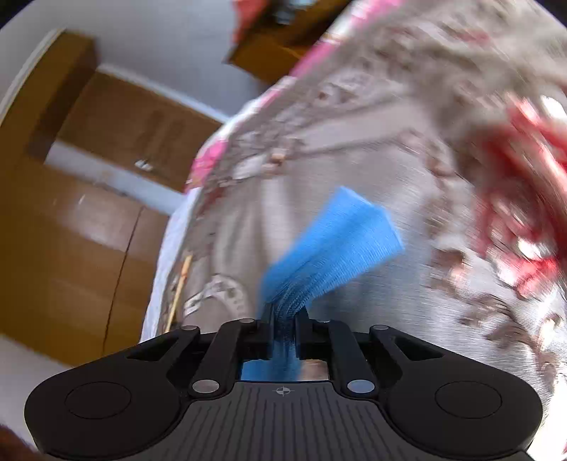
[request] What's the distance to pixel (195, 128) from the camera position in m?
[reply] 2.58
[request] What's the distance to pixel (74, 182) from the camera position in m?
[reply] 1.64
[request] What's the distance to pixel (166, 203) from the camera position in m?
[reply] 2.23
